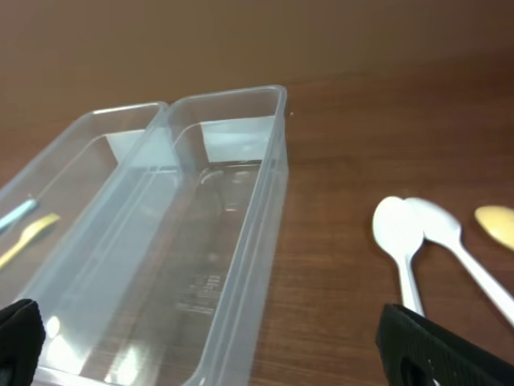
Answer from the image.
How far forward of the tool tip is the white plastic spoon at (x=440, y=224), along the tool axis (centimeters)?
Answer:
Roughly 18.0 centimeters
How far should you strafe to line up with the yellow plastic spoon at (x=507, y=223) (centimeters)?
Answer:
23.2 centimeters to the right
Relative to the gripper, how far over to the left or right is the white plastic spoon at (x=440, y=224) (centimeters)?
Answer:
19.1 centimeters to the right
How far ahead, along the approach direction, is the yellow plastic spoon at (x=507, y=223) from the gripper fingers (centimeters)?
Answer:
Roughly 16.5 centimeters
